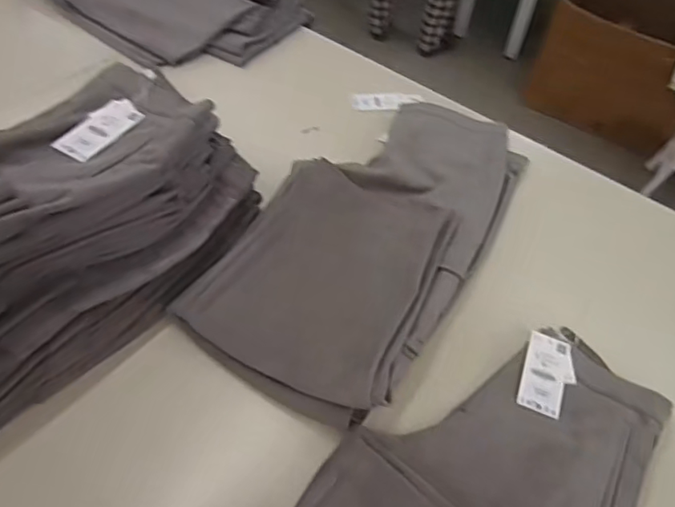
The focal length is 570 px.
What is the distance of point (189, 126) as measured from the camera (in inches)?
27.87

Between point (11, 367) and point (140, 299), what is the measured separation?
170 millimetres

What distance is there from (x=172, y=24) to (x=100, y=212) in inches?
27.67

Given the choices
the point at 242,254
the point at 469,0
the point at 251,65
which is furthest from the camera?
the point at 469,0

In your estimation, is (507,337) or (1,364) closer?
(1,364)

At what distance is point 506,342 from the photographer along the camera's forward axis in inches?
32.64

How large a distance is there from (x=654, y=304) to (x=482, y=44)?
2.00 m

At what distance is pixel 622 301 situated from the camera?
40.08 inches

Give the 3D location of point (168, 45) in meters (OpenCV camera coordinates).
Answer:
(-0.356, -0.439, 1.193)

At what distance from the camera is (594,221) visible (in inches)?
41.24

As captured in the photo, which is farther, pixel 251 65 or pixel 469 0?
pixel 469 0

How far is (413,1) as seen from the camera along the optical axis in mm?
2478

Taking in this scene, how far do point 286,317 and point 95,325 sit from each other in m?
0.24

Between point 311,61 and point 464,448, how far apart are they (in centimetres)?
91.4

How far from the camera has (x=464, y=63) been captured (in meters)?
2.71

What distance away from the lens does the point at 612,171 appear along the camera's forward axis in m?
2.31

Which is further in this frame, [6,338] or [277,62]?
[277,62]

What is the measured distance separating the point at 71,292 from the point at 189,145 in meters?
0.23

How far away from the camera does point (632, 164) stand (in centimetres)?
223.2

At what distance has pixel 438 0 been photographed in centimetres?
238.6

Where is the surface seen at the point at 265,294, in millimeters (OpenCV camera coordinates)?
(-100, 57, 787)

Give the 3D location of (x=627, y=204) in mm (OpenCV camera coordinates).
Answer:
(526, -88, 1027)

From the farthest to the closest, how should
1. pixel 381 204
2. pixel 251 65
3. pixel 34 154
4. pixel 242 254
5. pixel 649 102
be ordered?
1. pixel 649 102
2. pixel 251 65
3. pixel 381 204
4. pixel 242 254
5. pixel 34 154
